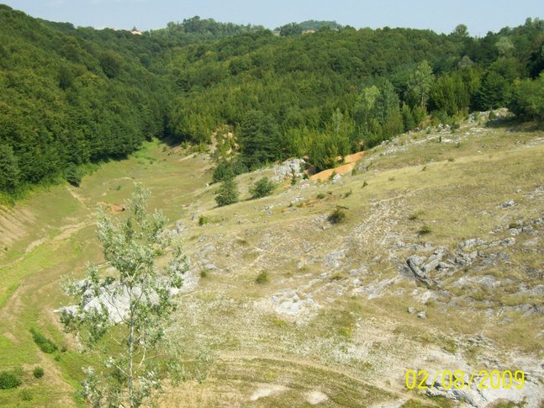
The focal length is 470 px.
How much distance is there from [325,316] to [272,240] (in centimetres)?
1294

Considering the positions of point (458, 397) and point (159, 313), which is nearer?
point (159, 313)

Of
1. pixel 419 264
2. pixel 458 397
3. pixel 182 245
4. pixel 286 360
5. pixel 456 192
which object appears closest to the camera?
pixel 182 245

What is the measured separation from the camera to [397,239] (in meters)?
43.4

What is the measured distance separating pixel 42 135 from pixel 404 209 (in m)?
61.5

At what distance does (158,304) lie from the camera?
60.8 feet

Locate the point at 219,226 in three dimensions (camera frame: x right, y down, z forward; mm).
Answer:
(-6043, 2593, 53338)

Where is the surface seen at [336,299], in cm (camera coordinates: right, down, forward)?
(529, 783, 3820)

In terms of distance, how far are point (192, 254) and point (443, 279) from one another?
23471 millimetres

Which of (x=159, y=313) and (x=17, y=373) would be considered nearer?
(x=159, y=313)

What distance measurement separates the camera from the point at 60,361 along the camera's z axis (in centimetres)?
3521

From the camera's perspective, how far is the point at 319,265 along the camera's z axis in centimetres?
4320

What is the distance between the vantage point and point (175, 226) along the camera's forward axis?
61.0m

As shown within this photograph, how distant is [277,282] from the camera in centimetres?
4159

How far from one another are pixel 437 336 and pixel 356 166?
40946 mm

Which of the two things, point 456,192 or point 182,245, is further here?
point 456,192

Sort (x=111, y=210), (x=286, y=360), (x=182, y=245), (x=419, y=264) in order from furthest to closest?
(x=111, y=210) → (x=419, y=264) → (x=286, y=360) → (x=182, y=245)

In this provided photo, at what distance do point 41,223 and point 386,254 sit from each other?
155 feet

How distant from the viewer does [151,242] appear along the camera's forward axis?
59.2 feet

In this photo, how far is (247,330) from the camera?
118 ft

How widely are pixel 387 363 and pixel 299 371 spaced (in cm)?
578

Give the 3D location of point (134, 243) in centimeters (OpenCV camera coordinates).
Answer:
(-506, 146, 1728)

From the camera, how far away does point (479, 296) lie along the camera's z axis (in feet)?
115
